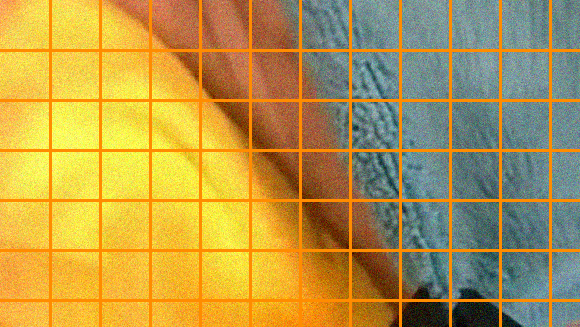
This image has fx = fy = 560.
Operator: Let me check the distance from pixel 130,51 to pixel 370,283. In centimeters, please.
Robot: Just about 11 cm.
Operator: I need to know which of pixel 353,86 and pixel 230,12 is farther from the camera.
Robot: Pixel 230,12 is more distant.
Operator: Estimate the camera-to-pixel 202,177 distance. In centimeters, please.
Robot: It's about 18 cm away.
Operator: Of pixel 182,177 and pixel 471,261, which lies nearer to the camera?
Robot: Pixel 471,261, by the look of it.
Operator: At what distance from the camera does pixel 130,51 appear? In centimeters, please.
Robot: 21 cm from the camera.
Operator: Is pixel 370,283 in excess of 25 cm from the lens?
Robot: No.
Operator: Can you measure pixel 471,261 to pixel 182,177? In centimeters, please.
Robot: Best guess: 10 cm.
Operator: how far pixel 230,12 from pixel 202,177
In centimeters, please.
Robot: ~6 cm
